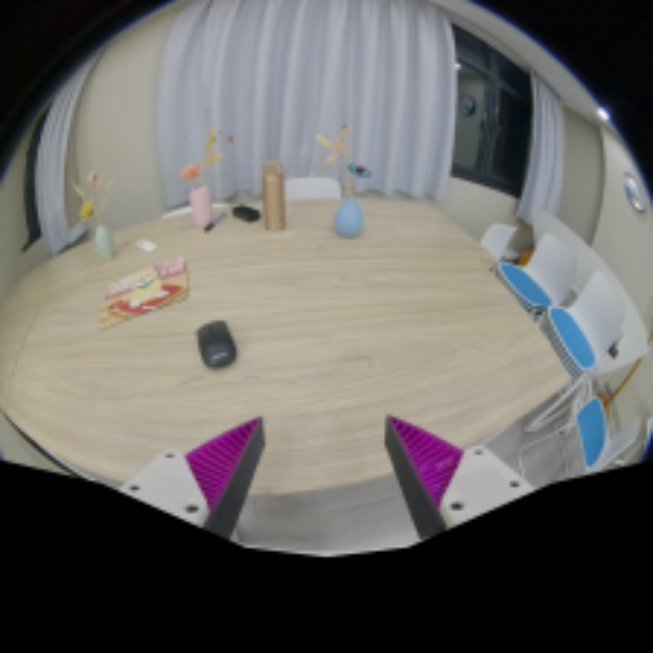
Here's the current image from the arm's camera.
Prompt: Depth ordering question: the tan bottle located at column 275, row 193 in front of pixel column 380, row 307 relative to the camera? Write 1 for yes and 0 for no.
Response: 0

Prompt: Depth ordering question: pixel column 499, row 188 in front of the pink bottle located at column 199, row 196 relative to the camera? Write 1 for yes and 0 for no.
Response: 0

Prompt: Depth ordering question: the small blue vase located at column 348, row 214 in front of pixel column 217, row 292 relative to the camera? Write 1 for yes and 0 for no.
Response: 0

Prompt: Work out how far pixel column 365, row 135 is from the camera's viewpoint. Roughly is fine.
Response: 104 centimeters

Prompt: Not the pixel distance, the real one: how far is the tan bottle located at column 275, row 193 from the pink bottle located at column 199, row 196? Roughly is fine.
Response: 26 centimeters

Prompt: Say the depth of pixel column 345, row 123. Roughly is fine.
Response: 103 centimeters

